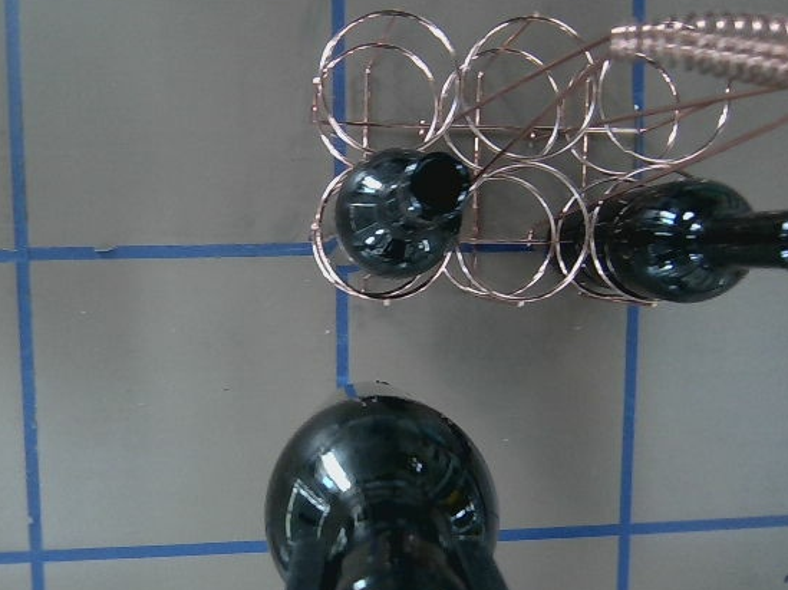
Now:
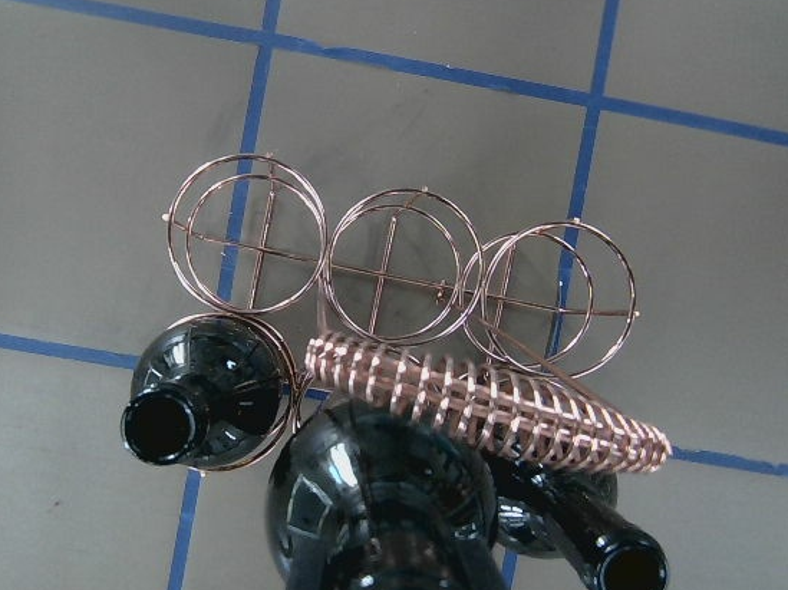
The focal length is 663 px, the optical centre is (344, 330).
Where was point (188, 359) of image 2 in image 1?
[385, 178]
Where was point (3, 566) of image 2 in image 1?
[189, 455]
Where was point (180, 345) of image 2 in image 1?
[369, 173]
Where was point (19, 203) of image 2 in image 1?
[141, 122]
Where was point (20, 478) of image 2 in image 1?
[190, 373]
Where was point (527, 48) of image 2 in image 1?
out of view
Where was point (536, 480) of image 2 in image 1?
[692, 228]
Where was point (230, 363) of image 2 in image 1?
hidden
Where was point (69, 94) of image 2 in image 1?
[167, 13]
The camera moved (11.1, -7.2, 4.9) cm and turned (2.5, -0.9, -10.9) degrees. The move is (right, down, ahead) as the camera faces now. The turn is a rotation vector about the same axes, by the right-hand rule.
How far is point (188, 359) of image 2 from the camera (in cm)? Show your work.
In image 1: (385, 178)
Lens distortion: small
Without the rotation = (385, 178) rotated by (-2.5, 0.9, 10.9) degrees = (420, 219)
Parallax in x = 420 - 188 = 232 px
Pixels from centre = 420 - 344 = 76 px
Depth = (focal length × move right - pixels from centre × move ahead) / parallax = (663 × 11.1 - 76 × 4.9) / 232 = (7359.3 - 372.4) / 232 = 6986.9 / 232 = 30.1 cm
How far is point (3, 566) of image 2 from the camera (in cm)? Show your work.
In image 1: (189, 455)
Lens distortion: small
Without the rotation = (189, 455) rotated by (-2.5, 0.9, 10.9) degrees = (175, 454)
Parallax in x = 175 - 3 = 172 px
Pixels from centre = 175 - 344 = -169 px
Depth = (focal length × move right - pixels from centre × move ahead) / parallax = (663 × 11.1 - (-169) × 4.9) / 172 = (7359.3 - (-828.1)) / 172 = 8187.4 / 172 = 47.6 cm
